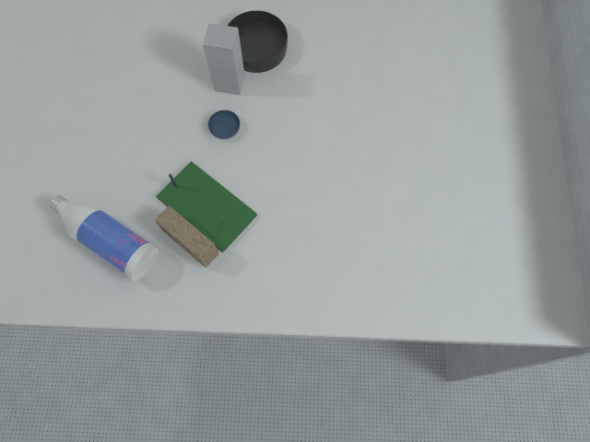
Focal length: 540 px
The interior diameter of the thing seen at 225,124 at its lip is 61 millimetres.
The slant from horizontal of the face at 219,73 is 90°.
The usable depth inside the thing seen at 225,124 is 13 millimetres.
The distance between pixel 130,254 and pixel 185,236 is 98 millimetres.
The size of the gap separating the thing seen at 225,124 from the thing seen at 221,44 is 48 millimetres.
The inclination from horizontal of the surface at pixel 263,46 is 0°.
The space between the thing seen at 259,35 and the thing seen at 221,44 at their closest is 9 millimetres.
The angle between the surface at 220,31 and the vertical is 90°.
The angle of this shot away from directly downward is 20°.
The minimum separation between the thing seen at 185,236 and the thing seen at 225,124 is 177 millimetres.
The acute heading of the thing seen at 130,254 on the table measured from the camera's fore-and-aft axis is 56°.
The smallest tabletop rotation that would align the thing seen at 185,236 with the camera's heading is 50°.
